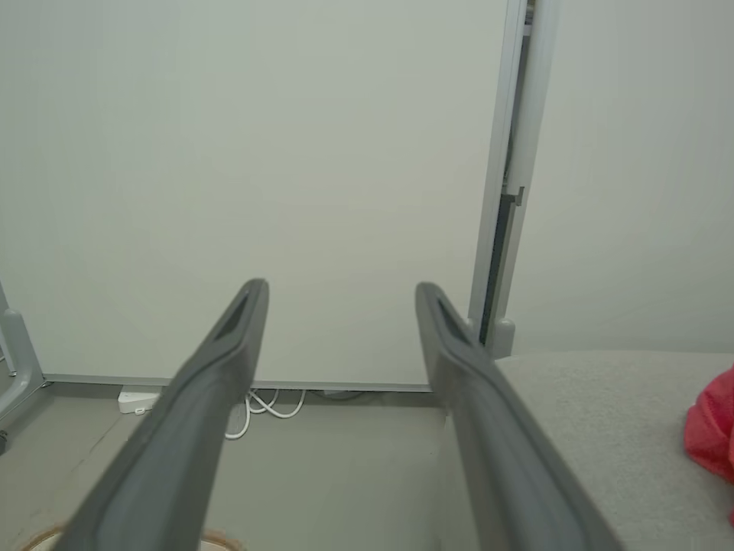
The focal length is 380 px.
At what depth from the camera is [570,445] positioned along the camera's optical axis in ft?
1.068

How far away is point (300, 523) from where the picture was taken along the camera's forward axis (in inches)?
23.91

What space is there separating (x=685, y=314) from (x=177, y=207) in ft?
3.321

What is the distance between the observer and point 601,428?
0.336 metres

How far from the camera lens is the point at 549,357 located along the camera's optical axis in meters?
0.463

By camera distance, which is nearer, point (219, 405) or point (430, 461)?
point (219, 405)

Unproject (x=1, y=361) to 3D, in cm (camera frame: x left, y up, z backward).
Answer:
(102.7, -24.3, -95.8)

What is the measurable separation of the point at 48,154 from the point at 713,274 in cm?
126.1

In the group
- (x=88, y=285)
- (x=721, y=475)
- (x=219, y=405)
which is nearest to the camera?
(x=219, y=405)

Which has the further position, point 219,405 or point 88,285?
point 88,285

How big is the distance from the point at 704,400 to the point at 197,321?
0.767 meters

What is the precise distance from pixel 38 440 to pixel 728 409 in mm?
1086

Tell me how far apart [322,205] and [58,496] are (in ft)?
2.316

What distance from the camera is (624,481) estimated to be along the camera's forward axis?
28.4cm

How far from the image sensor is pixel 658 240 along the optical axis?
70.0cm

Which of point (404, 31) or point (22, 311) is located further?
point (22, 311)

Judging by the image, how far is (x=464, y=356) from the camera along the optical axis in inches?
3.11

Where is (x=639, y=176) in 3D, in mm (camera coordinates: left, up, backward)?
(-468, 171, -655)

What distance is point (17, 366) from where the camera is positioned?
77.3cm

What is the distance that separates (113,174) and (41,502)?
23.50 inches

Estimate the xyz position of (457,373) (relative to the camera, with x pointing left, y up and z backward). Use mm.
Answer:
(-18, -20, -78)

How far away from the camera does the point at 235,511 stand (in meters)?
0.617

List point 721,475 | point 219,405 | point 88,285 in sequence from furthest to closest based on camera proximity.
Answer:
point 88,285 > point 721,475 > point 219,405
